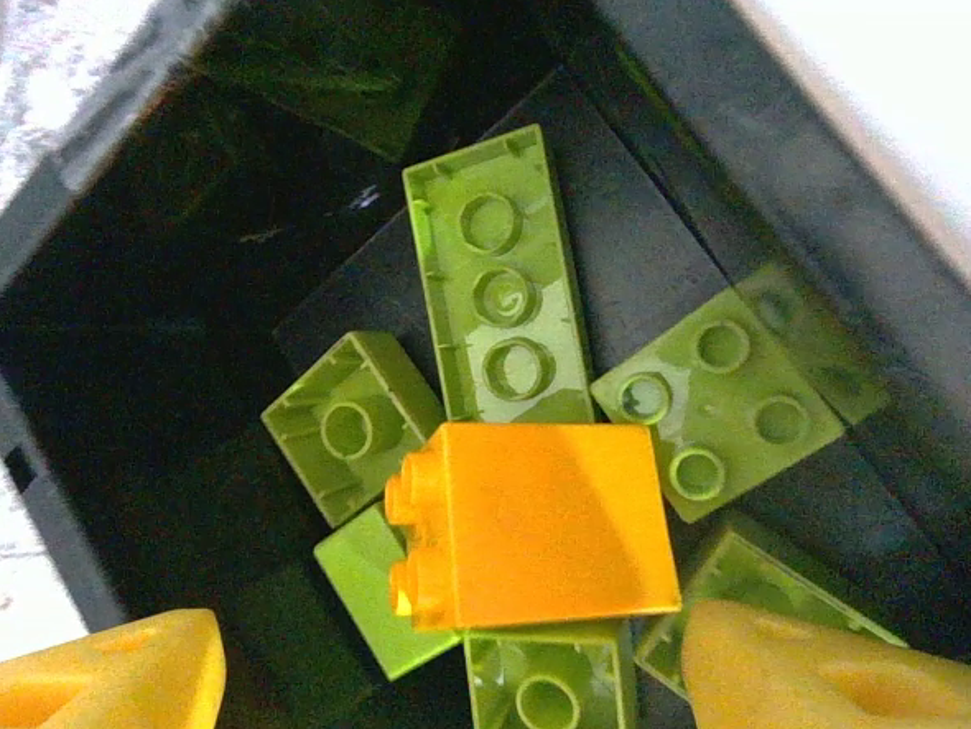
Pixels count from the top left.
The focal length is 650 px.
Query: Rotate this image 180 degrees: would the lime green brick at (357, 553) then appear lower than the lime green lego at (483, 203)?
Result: No
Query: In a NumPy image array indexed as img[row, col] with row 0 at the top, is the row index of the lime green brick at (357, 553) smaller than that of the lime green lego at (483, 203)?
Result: No
